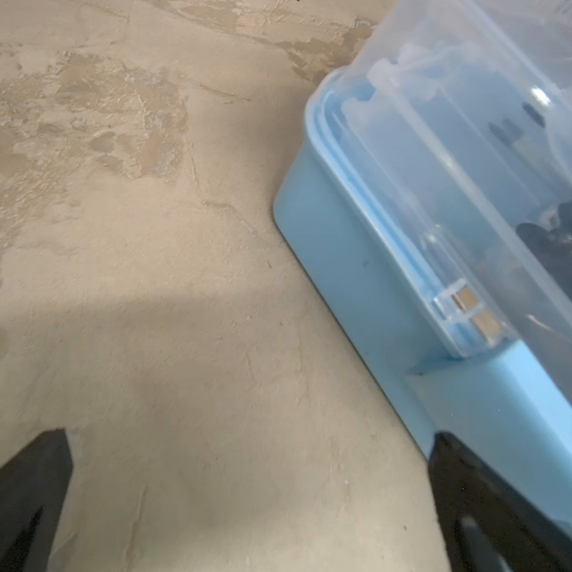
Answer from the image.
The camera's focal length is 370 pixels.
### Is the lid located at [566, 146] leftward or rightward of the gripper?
right

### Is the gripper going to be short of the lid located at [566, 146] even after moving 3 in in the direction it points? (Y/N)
N

